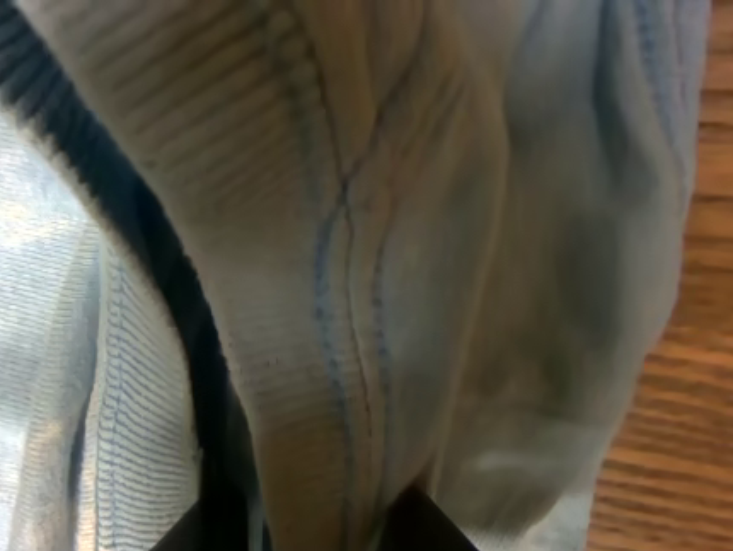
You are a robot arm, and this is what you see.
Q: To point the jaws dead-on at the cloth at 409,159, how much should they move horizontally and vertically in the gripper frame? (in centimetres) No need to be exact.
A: 1 cm to the right / 6 cm up
